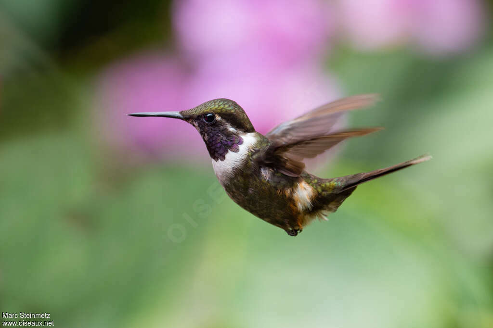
<question>How far is the surface at (243, 162) from me, looking through this camera? No need to be exact.</question>
<answer>About 189mm</answer>
<question>Measure how far the hummingbird at (278, 158) and the surface at (334, 129) are from each other. No need to be exact.</question>
<answer>About 16mm</answer>
<question>Kindly provide the distance between the surface at (250, 185) and the surface at (224, 141). No need to be exact.</question>
<answer>About 13mm</answer>
<question>What's the depth of the hummingbird in this frame? No need to be exact.</question>
<answer>About 194mm</answer>
<question>i need the depth for the surface at (250, 185)
No need to be exact.</question>
<answer>About 189mm</answer>
<question>Depth reading at the surface at (334, 129)? No need to be exact.</question>
<answer>About 189mm</answer>
<question>What's the range from the camera to the surface at (224, 141)? No need to be exact.</question>
<answer>About 190mm</answer>
